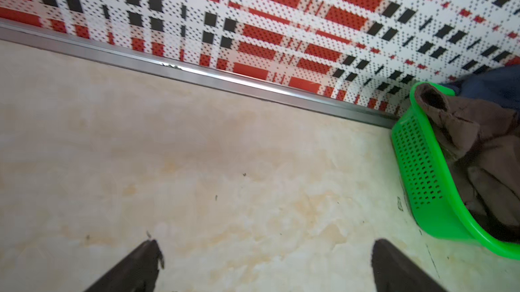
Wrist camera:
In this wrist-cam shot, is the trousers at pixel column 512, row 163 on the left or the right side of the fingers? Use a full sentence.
With the gripper as reference, the trousers at pixel column 512, row 163 sits to the right.
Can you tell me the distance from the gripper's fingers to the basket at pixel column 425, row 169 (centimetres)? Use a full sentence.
Measured from the fingertips, the basket at pixel column 425, row 169 is 34.5 cm away.
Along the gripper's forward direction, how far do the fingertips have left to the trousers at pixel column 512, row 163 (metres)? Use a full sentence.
To be level with the trousers at pixel column 512, row 163, the gripper must still advance 0.215 m.
